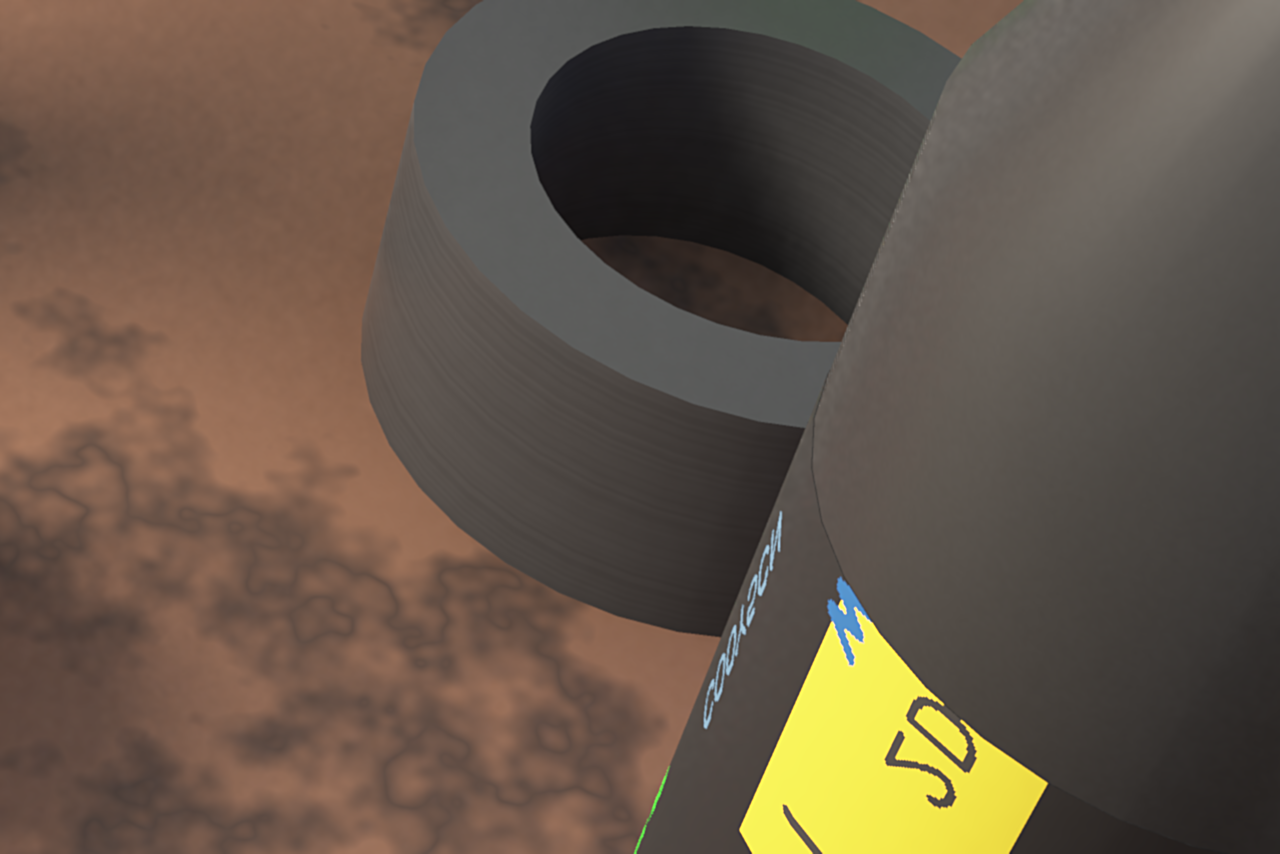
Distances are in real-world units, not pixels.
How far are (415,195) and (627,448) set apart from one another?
0.175 feet

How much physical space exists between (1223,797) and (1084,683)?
15mm

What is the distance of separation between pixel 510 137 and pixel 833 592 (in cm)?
20.6

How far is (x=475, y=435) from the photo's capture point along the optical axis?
0.439 meters

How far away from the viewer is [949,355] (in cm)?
23.1

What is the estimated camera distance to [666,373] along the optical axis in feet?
1.367

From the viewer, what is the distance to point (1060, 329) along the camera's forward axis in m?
0.220

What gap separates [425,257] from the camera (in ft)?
1.433

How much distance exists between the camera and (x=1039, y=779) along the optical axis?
24.0 cm

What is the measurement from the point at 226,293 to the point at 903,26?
126 mm

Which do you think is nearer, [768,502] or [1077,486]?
[1077,486]

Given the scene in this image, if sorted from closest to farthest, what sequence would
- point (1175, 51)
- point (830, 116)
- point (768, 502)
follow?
point (1175, 51) → point (768, 502) → point (830, 116)

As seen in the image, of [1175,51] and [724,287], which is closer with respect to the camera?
[1175,51]

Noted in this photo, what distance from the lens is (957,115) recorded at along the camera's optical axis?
237mm

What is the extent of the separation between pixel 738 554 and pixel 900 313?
7.77 inches

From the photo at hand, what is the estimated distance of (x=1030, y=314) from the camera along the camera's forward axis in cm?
22.2

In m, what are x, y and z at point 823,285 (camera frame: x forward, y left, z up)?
(0.510, -0.033, 0.025)

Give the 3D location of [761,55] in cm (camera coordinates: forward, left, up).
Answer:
(48.5, -2.1, 6.4)

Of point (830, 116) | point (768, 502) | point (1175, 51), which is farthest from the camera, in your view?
point (830, 116)

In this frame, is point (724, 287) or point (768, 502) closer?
point (768, 502)

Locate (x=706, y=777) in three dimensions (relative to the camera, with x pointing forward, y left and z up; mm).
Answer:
(283, -7, -35)

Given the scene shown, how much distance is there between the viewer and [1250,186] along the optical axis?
21.0 cm

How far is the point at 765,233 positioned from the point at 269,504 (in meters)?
0.114
